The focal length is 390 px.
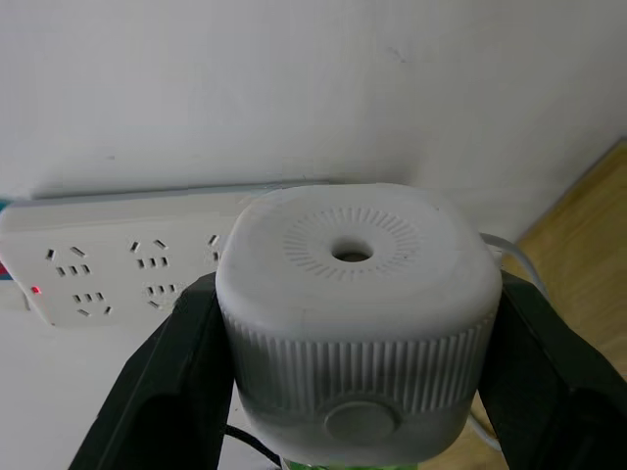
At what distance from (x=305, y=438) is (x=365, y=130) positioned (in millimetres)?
158

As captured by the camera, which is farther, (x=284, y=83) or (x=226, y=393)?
(x=284, y=83)

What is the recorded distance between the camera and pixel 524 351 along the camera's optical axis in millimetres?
68

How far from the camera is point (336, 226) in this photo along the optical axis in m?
0.089

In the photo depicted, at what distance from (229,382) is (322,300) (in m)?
0.031

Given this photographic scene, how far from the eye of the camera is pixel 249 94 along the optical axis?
0.577 feet

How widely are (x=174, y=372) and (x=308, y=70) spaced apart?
5.79 inches

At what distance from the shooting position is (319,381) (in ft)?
0.226

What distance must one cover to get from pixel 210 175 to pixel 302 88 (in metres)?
0.072

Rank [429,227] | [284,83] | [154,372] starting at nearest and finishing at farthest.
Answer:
[154,372], [429,227], [284,83]

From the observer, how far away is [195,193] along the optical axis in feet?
0.694

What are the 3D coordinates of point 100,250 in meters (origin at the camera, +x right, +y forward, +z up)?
(-0.115, 0.206, -0.006)

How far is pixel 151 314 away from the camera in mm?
245

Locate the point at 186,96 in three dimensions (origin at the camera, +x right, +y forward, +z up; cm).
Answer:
(-5.8, 17.3, 6.5)

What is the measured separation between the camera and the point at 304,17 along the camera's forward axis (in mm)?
152

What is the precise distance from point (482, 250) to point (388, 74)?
0.410ft

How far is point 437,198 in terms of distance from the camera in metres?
0.098

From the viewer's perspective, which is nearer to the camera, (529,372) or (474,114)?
(529,372)

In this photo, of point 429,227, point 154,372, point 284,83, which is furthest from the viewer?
point 284,83

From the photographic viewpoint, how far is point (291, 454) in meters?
0.081

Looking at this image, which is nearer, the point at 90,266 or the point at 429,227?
the point at 429,227

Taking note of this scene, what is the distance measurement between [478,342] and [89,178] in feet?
0.685

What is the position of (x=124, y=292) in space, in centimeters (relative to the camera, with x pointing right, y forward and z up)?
(-11.4, 23.0, -3.3)
